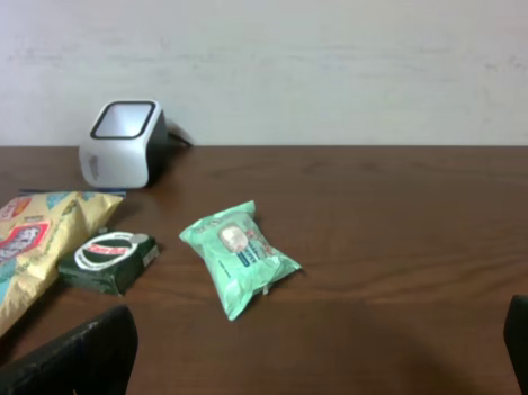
The along-axis distance from the fingertips to the small dark green packet @ 104,266 works out to 19.3 cm.
The sideways correction needed to align the end effector with the mint-green packet @ 245,263 is 5.8 cm left.
The z-distance from the camera to the mint-green packet @ 245,263 is 31.4 cm.
In this image, the depth of the yellow wipes pack is roughly 35.3 cm.
To line up with the small dark green packet @ 104,266, the gripper must shift left.
From the fingertips, the distance to the white barcode scanner comes to 44.3 cm.
The yellow wipes pack lies to the gripper's left.
